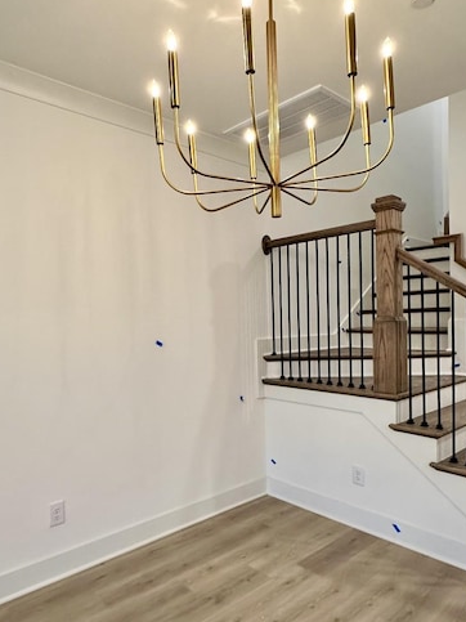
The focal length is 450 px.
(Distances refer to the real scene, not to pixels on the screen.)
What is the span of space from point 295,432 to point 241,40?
248 cm

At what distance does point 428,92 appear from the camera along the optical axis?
266 cm

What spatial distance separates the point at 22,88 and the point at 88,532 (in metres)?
2.41

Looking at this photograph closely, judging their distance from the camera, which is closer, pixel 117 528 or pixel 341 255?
pixel 117 528

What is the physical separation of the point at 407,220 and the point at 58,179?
4.03 m

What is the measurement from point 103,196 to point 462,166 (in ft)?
9.23

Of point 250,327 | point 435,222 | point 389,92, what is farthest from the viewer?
point 435,222

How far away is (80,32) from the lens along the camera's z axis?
2.08 metres

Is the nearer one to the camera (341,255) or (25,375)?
(25,375)

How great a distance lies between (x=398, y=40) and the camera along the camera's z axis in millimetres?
2180

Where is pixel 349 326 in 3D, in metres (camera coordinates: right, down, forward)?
(1.00, 0.14, 3.89)

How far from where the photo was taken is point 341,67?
2.40m

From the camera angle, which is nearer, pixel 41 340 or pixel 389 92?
pixel 389 92

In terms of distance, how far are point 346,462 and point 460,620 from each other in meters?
1.09

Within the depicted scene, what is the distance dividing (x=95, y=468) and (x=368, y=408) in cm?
168

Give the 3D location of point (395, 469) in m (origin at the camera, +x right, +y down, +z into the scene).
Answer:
(0.98, 0.96, 2.70)

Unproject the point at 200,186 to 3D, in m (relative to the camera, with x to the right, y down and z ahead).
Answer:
(-0.23, -0.87, 3.23)

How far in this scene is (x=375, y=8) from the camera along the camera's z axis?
1.94 m

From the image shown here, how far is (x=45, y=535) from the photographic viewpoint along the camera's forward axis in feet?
7.78

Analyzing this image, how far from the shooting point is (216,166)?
133 inches

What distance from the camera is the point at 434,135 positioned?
5.60 m

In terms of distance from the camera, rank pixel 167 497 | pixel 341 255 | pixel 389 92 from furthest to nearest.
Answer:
1. pixel 341 255
2. pixel 167 497
3. pixel 389 92

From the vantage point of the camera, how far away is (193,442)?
10.1 feet
